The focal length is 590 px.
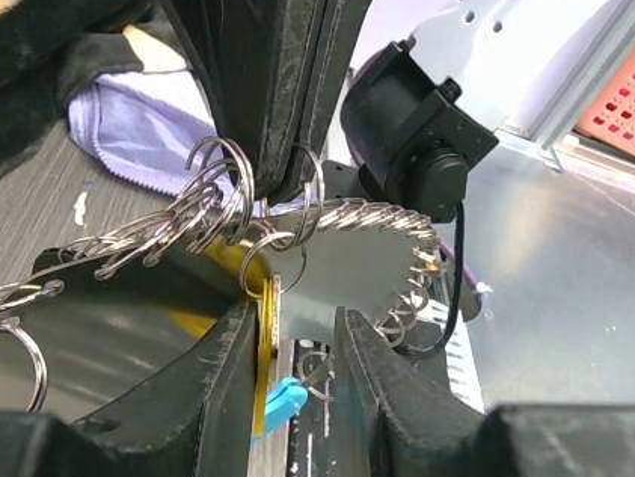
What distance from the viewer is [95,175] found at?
0.407 m

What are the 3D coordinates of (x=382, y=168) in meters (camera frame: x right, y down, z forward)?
(0.038, -0.041, 0.350)

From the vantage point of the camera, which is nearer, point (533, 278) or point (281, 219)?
point (281, 219)

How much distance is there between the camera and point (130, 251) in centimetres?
11.3

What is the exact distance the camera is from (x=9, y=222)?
0.351 m

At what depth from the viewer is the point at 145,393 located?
87mm

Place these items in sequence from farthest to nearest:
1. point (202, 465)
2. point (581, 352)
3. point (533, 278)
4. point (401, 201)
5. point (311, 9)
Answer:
point (533, 278) > point (581, 352) > point (401, 201) > point (311, 9) > point (202, 465)

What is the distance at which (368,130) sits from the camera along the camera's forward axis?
1.172 feet

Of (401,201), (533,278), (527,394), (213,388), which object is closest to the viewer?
(213,388)

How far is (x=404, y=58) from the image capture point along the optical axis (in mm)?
349

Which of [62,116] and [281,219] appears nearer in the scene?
[281,219]

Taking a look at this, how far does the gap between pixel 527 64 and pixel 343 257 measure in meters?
0.224

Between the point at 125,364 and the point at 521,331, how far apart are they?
0.388 m

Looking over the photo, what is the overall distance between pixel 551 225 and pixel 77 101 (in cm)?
44.7

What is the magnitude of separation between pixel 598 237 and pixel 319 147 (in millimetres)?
561

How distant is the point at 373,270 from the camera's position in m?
0.168

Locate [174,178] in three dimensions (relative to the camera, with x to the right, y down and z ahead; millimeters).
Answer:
(-101, -42, 416)

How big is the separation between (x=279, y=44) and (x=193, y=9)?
3.6cm

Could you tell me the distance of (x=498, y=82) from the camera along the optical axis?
327 mm

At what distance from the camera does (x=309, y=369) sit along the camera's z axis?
35.7 centimetres

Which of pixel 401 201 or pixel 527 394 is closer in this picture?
pixel 401 201

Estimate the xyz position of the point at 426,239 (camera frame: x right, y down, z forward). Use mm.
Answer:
(33, 0, 181)

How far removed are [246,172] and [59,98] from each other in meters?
0.360
